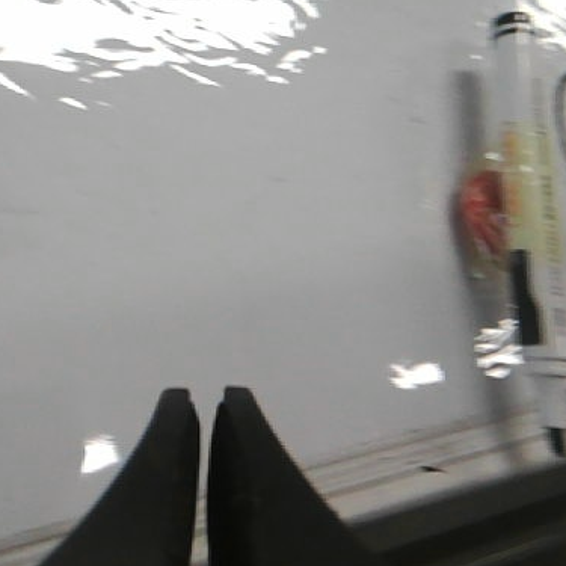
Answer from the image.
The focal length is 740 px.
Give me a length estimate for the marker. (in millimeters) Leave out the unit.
136

